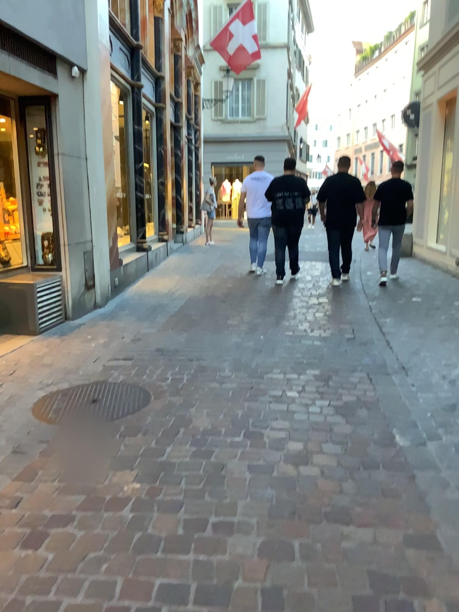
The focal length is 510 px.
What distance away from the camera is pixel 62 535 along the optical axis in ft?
6.18

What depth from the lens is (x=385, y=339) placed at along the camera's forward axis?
4371 millimetres

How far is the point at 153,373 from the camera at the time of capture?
3.64 meters

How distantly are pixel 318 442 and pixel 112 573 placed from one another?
1227 millimetres

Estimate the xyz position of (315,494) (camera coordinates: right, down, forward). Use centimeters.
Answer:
(36, 81, 212)

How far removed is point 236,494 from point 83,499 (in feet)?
2.08

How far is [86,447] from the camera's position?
2.57 m

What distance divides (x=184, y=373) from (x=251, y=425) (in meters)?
0.98

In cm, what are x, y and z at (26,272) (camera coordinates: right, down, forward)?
(-198, -26, 497)

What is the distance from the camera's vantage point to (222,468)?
2.32 m

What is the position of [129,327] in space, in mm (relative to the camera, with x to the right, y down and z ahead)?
(-948, 270, 4848)

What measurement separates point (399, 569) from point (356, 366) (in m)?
2.09

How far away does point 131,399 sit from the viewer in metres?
3.18

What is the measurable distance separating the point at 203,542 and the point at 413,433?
1383 millimetres

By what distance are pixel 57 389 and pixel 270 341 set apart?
1.78m

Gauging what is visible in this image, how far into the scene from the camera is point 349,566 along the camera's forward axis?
67.4 inches

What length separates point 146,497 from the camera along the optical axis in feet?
6.91

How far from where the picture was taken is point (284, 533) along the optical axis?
6.13 ft
